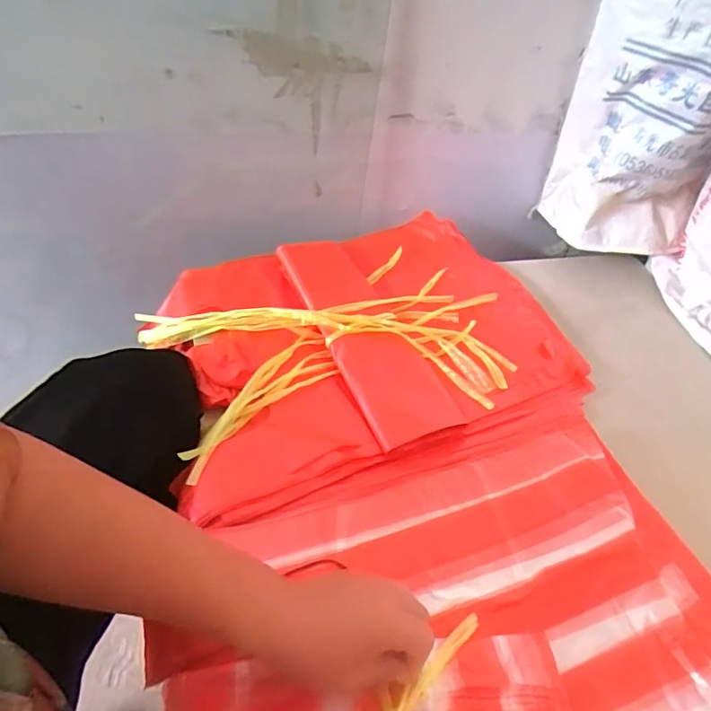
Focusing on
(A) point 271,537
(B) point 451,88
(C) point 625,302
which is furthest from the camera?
(C) point 625,302

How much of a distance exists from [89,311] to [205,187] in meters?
0.418

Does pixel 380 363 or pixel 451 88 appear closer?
pixel 380 363

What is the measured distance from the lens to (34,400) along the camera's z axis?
0.512 metres

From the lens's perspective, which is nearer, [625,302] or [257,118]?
[257,118]

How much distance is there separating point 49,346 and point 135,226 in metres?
0.386

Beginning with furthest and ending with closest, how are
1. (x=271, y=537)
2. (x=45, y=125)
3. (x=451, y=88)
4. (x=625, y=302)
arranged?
(x=625, y=302), (x=451, y=88), (x=45, y=125), (x=271, y=537)

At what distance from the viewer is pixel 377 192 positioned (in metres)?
0.835

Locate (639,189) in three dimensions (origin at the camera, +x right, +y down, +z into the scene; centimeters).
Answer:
(43.7, -25.4, 77.1)

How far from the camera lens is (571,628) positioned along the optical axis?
0.463 meters

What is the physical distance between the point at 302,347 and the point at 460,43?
459 mm

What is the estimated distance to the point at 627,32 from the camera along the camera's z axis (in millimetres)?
665

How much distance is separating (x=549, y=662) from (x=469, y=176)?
71.2cm

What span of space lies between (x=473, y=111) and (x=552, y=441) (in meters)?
0.513

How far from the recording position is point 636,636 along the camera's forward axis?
452mm

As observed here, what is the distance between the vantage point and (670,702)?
42.5 cm

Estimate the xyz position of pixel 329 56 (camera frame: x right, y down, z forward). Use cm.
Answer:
(-3.4, -38.1, 63.9)

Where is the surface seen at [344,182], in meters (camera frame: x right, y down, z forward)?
(-0.018, -0.277, 0.805)

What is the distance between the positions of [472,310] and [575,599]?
1.264 feet

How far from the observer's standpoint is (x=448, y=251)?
0.782m

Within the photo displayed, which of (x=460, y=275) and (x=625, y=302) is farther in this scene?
(x=625, y=302)

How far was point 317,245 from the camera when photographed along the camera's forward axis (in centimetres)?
75.6

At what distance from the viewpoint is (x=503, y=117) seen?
787mm
